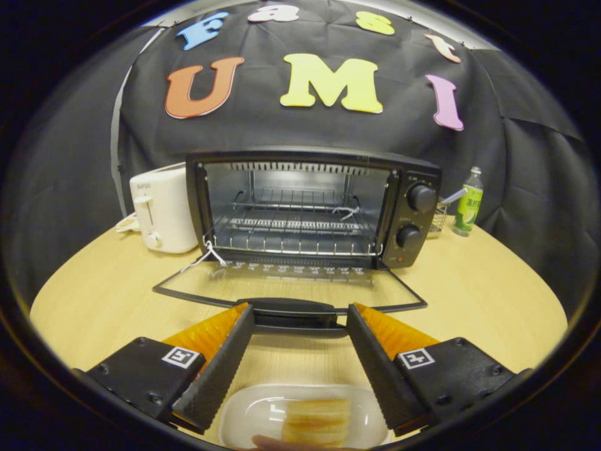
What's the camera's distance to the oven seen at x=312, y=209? That's 40.5cm.
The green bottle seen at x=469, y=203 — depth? About 37.6cm.
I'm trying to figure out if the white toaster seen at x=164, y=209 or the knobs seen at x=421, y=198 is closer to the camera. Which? the knobs
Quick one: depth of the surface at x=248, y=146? Estimated at 22.8cm.
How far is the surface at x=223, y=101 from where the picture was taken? About 51.9cm.
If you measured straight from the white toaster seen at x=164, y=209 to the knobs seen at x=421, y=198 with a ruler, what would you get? Around 34.7cm.
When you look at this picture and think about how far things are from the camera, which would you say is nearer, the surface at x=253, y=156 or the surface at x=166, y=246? the surface at x=253, y=156
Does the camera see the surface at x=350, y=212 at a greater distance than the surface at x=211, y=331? yes
